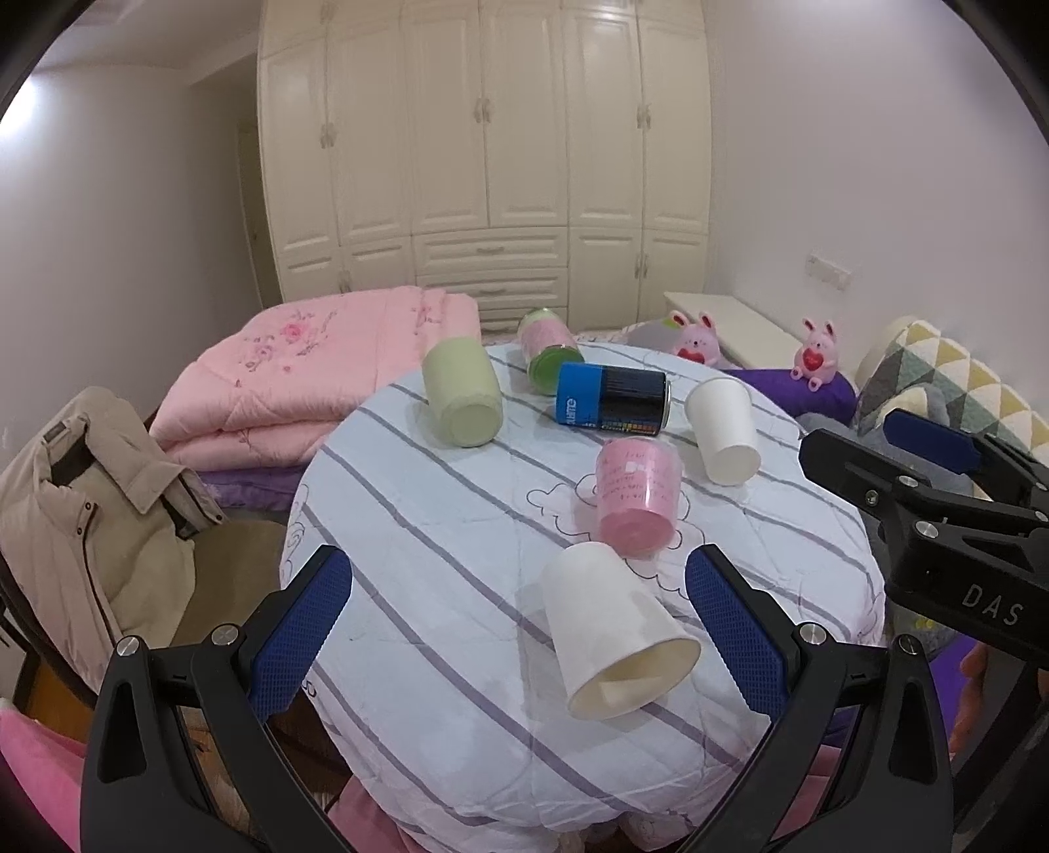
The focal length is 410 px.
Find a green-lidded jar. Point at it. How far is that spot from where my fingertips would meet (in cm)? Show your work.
Where the fingertips would meet: at (515, 537), depth ≈ 13.1 cm
Green-lidded jar: at (547, 347), depth ≈ 43.7 cm
Forward = object depth − fingertip depth = 43.7 − 13.1 = 30.6 cm
Right of the fingertips ≈ 3.5 cm
Down from the fingertips ≈ -12.7 cm
Distance = √(forward² + right² + down²) = √(30.6² + 3.5² + (-12.7)²) = 33.3 cm
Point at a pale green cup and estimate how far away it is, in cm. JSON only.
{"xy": [462, 394], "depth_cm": 36.4}
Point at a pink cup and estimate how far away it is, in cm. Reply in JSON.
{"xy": [638, 495], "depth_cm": 25.4}
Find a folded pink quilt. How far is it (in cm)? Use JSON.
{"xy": [314, 374], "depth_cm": 88.4}
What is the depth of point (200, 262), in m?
2.108
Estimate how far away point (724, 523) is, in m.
0.292
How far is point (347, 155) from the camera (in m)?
1.532
